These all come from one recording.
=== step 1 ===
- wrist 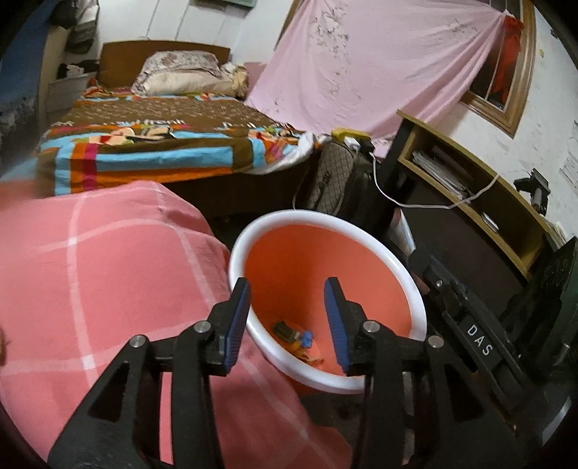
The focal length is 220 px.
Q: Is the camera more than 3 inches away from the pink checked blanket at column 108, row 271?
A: yes
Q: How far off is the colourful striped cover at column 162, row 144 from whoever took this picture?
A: 19.6 inches
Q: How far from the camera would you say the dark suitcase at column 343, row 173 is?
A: 29.4 inches
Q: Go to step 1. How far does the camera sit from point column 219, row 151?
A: 23.1 inches
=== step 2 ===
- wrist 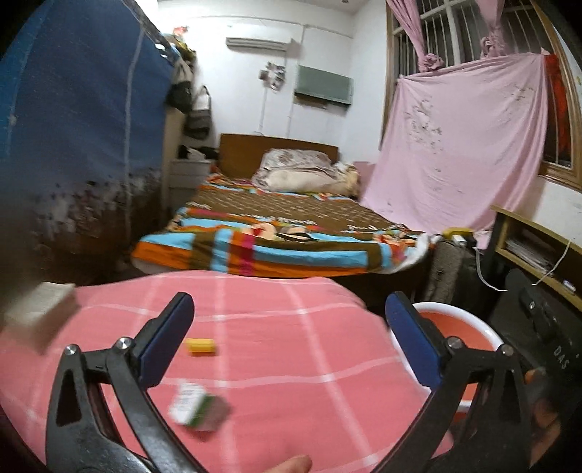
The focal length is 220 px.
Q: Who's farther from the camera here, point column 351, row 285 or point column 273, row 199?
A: point column 273, row 199
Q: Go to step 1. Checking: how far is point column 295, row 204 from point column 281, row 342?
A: 21.8 inches
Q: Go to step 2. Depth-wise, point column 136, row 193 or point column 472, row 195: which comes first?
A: point column 472, row 195
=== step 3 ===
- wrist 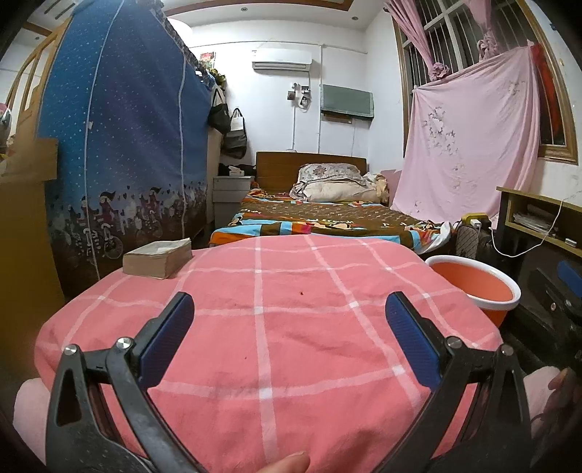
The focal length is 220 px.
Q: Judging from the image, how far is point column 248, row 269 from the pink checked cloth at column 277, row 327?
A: 5.2 inches
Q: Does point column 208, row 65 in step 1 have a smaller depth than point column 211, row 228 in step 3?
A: yes
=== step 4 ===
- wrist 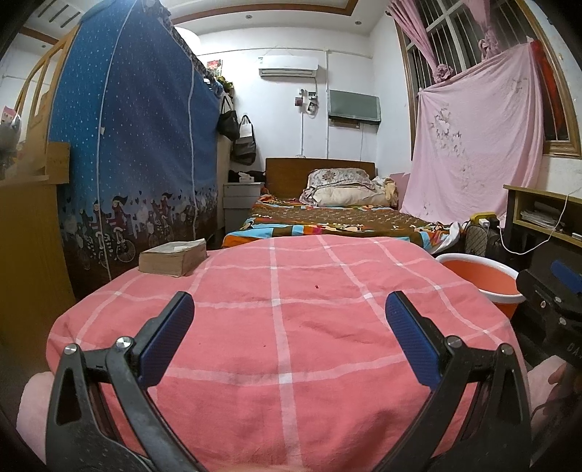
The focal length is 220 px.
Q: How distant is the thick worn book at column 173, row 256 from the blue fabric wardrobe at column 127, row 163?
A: 25.9 inches
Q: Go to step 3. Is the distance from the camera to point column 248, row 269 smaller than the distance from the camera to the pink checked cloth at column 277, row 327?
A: no
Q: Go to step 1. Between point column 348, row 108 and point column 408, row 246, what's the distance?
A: 43.9 inches
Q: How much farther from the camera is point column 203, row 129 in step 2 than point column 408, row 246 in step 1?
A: 79.5 inches
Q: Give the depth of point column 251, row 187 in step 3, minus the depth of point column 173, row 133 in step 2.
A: 21.5 inches
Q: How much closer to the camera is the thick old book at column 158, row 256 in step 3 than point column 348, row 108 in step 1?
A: 28.8 inches
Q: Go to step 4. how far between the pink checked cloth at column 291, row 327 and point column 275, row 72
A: 120.5 inches
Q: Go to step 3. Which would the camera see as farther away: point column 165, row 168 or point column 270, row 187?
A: point column 270, row 187
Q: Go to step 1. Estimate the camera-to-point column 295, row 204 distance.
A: 34.3 inches
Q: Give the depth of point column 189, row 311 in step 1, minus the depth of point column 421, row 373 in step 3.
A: 2.8 inches
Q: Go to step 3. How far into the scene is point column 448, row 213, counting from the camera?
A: 50.3 inches
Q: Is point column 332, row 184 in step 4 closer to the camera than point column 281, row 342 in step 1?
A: no
